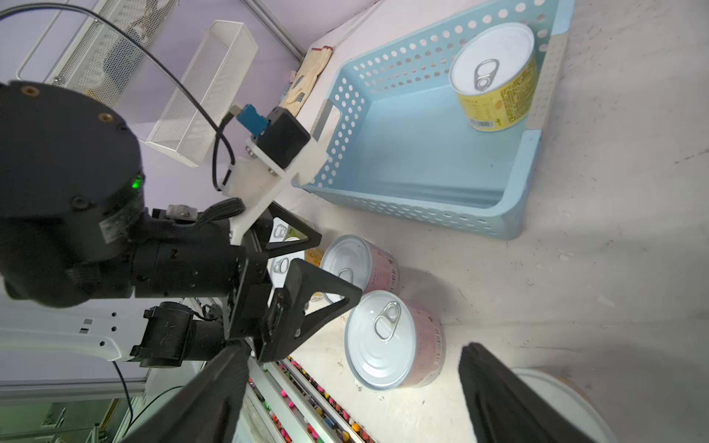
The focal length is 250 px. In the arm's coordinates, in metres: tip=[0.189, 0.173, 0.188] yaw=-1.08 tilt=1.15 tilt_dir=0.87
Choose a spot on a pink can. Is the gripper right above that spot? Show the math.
Pink can: at (353, 259)
Going straight down, the gripper lands at: (484, 370)
Error right in the picture ~ -0.094 m
Error up in the picture ~ 0.098 m
Picture right, in the arm's axes = (cos(yaw), sin(yaw)) = (cos(-1.08), sin(-1.08)) = (0.471, -0.882)
Picture up, in the arm's axes = (-sin(yaw), cos(yaw)) = (0.882, 0.471)
Move = error right * picture right + error up * picture up = -0.094 * (0.471, -0.882) + 0.098 * (0.882, 0.471) = (0.042, 0.129) m
Target = tip + move = (0.189, 0.173) + (0.042, 0.129) = (0.231, 0.302) m
Length of the move = sqrt(0.042**2 + 0.129**2) = 0.136 m
Lined up (within 0.02 m)? 0.136 >= 0.02, so no
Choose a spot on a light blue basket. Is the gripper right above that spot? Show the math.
Light blue basket: at (412, 165)
Going straight down, the gripper lands at: (484, 370)
Error right in the picture ~ -0.033 m
Error up in the picture ~ 0.227 m
Picture right, in the arm's axes = (cos(yaw), sin(yaw)) = (cos(-1.08), sin(-1.08)) = (0.471, -0.882)
Picture up, in the arm's axes = (-sin(yaw), cos(yaw)) = (0.882, 0.471)
Move = error right * picture right + error up * picture up = -0.033 * (0.471, -0.882) + 0.227 * (0.882, 0.471) = (0.185, 0.136) m
Target = tip + move = (0.189, 0.173) + (0.185, 0.136) = (0.374, 0.309) m
Length of the move = sqrt(0.185**2 + 0.136**2) = 0.230 m
Lined up (within 0.02 m)? 0.230 >= 0.02, so no
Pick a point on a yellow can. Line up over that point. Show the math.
Yellow can: at (493, 76)
Going straight down, the gripper lands at: (484, 370)
Error right in the picture ~ 0.083 m
Error up in the picture ~ 0.224 m
Picture right, in the arm's axes = (cos(yaw), sin(yaw)) = (cos(-1.08), sin(-1.08)) = (0.471, -0.882)
Picture up, in the arm's axes = (-sin(yaw), cos(yaw)) = (0.882, 0.471)
Move = error right * picture right + error up * picture up = 0.083 * (0.471, -0.882) + 0.224 * (0.882, 0.471) = (0.237, 0.032) m
Target = tip + move = (0.189, 0.173) + (0.237, 0.032) = (0.426, 0.205) m
Length of the move = sqrt(0.237**2 + 0.032**2) = 0.239 m
Lined up before the move (within 0.02 m)? 0.239 >= 0.02, so no
